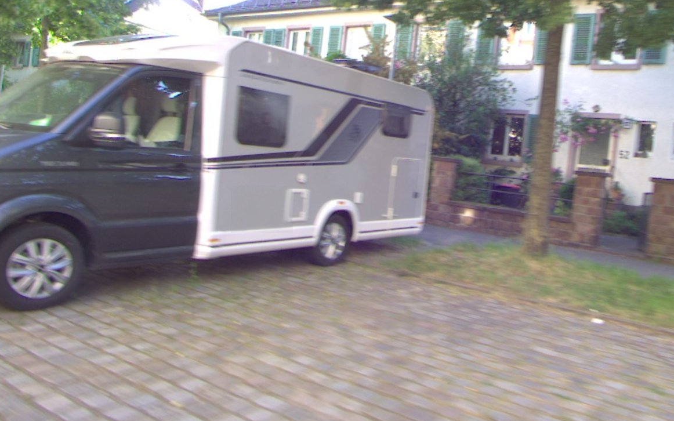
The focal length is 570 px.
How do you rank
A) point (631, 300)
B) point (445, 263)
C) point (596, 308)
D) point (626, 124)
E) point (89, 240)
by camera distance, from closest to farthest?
1. point (89, 240)
2. point (596, 308)
3. point (631, 300)
4. point (445, 263)
5. point (626, 124)

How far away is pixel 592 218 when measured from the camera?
1088 cm

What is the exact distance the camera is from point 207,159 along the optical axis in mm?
6159

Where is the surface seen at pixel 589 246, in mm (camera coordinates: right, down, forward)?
(5043, 694, 10918)

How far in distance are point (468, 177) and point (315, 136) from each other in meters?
6.69

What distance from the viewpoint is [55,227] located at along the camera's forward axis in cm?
555

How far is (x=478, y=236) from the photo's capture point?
38.9ft

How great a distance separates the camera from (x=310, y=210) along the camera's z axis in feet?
24.2

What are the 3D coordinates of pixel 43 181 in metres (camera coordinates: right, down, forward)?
(-2.35, -0.24, 5.02)

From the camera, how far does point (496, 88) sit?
15045mm

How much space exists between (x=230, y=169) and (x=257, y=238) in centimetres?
87

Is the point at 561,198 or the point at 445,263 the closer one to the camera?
the point at 445,263

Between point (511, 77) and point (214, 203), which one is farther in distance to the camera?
point (511, 77)

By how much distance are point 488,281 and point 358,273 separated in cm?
171

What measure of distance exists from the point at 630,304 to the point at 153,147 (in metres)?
5.71

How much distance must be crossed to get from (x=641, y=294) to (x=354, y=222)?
3912 mm

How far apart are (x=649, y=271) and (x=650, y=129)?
20.5 ft

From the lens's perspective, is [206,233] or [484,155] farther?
[484,155]

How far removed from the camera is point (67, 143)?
5117 mm

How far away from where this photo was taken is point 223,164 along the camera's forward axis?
6.16 m

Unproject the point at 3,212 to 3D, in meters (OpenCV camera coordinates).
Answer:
(-2.55, 0.01, 4.85)

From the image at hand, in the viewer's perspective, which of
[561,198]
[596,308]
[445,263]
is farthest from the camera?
[561,198]

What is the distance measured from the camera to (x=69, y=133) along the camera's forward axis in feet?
16.9
